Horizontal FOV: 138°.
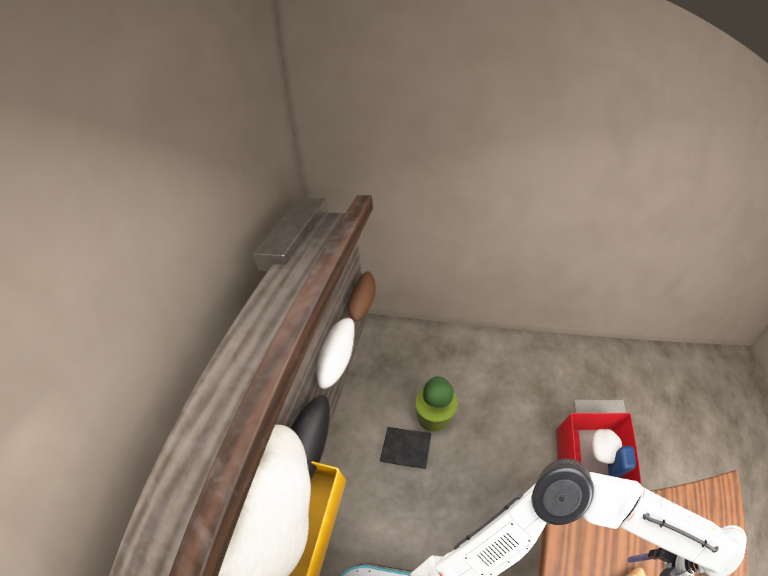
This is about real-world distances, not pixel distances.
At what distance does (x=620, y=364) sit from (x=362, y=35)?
2774 mm

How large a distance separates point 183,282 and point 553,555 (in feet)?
5.101

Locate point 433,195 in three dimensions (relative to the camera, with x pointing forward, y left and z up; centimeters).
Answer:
(173.9, -28.1, 52.5)

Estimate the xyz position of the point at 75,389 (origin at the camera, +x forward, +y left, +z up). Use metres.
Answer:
(0.549, 0.853, -0.281)

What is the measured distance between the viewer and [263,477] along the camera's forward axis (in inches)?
19.37

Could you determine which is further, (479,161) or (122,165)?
(479,161)

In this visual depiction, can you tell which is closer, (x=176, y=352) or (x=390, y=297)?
(x=176, y=352)

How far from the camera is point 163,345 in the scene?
91.8cm

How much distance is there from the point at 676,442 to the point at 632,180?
184.4 centimetres

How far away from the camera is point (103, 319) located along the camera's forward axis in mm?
664

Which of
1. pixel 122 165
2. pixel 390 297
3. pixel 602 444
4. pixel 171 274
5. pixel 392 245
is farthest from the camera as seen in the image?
pixel 390 297

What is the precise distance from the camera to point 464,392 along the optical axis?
1.959m

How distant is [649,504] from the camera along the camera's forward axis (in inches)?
11.39

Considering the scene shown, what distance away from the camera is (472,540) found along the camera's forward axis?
1.391 feet

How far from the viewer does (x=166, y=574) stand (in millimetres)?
339

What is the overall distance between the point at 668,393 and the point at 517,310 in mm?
1498

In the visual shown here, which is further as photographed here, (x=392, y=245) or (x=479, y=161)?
(x=392, y=245)

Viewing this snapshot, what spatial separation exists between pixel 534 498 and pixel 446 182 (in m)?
1.576

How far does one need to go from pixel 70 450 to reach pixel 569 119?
7.743 feet

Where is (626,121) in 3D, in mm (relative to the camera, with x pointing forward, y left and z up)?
(1146, -1255, 862)

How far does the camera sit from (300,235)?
3.694 feet

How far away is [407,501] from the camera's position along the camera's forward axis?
4.798 ft

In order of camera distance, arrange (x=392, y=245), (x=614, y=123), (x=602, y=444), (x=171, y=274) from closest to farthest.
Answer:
(x=171, y=274), (x=614, y=123), (x=602, y=444), (x=392, y=245)
